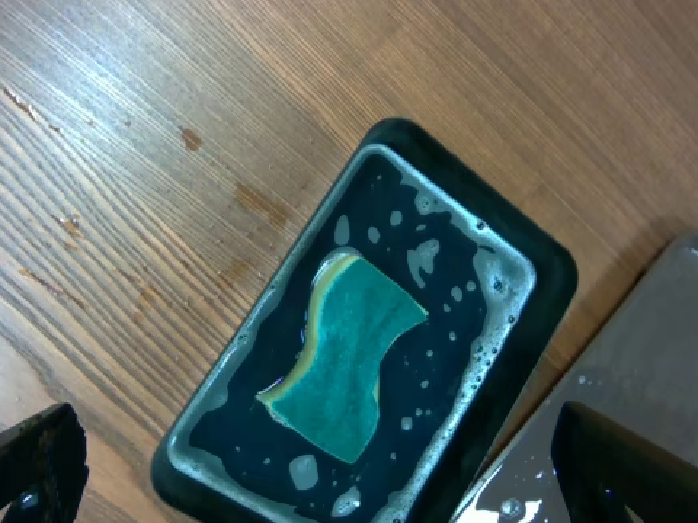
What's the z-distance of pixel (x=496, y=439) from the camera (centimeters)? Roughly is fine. Around 36 centimeters
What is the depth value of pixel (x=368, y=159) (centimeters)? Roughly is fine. Around 33 centimeters
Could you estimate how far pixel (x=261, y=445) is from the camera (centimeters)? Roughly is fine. Around 30 centimeters
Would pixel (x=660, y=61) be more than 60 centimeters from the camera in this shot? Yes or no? No
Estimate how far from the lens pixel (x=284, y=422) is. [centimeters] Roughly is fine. Around 30 centimeters
